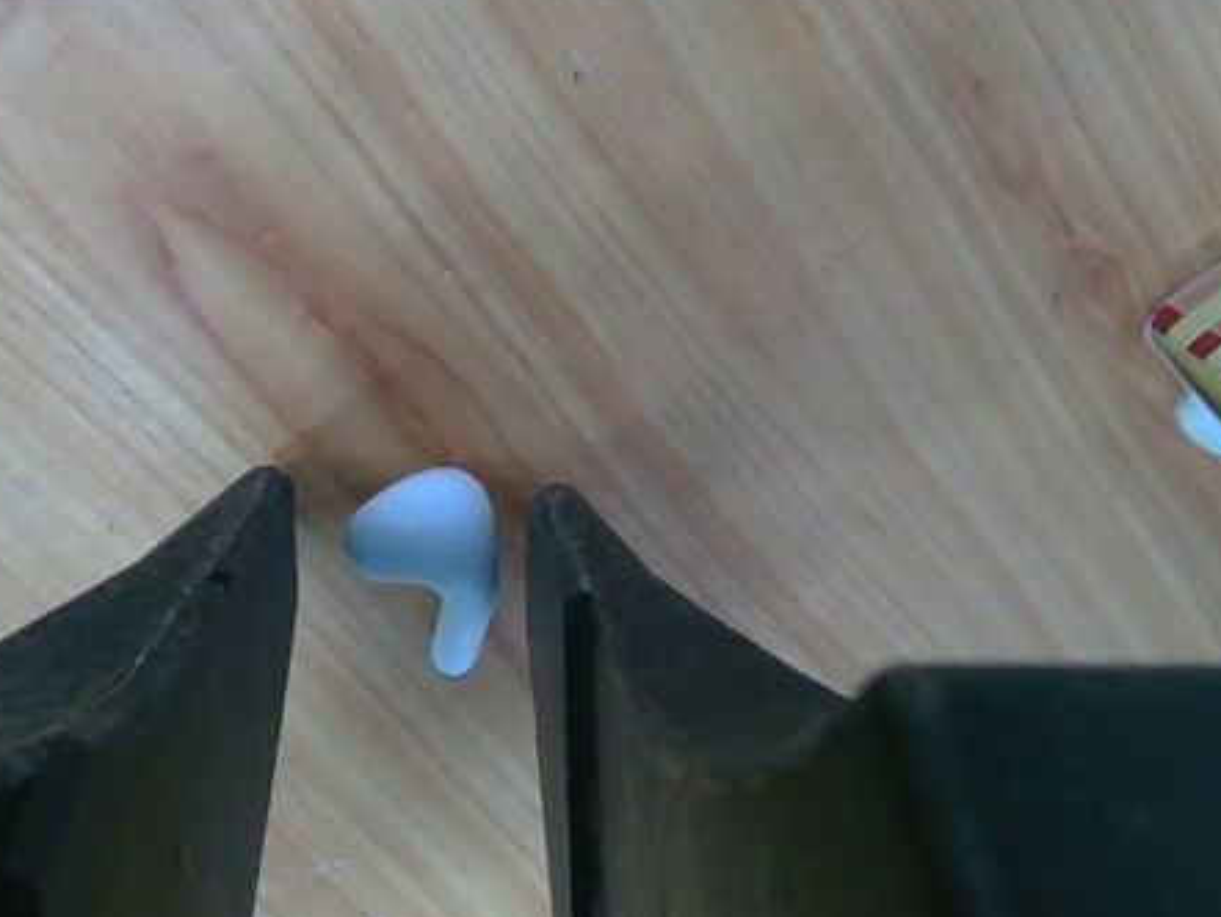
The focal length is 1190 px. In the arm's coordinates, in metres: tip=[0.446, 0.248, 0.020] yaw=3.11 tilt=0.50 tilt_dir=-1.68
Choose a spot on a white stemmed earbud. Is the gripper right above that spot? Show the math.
White stemmed earbud: pixel (421, 531)
Going straight down, the gripper lands at: (407, 494)
Gap right in the picture ≈ 0.002 m
Gap up in the picture ≈ -0.006 m
Picture right, in the arm's axes = (cos(yaw), sin(yaw)) = (cos(3.11), sin(3.11)) = (-1.000, 0.032)
Picture up, in the arm's axes = (-sin(yaw), cos(yaw)) = (-0.032, -1.000)
Move = gap right · picture right + gap up · picture up = 0.002 · (-1.000, 0.032) + (-0.006) · (-0.032, -1.000) = (-0.002, 0.006) m
Goal = tip + move = (0.446, 0.248) + (-0.002, 0.006) = (0.444, 0.254) m
Distance to move = √((-0.002)² + 0.006²) = 0.006 m
Lined up (within 0.02 m)? 0.006 < 0.02, so yes
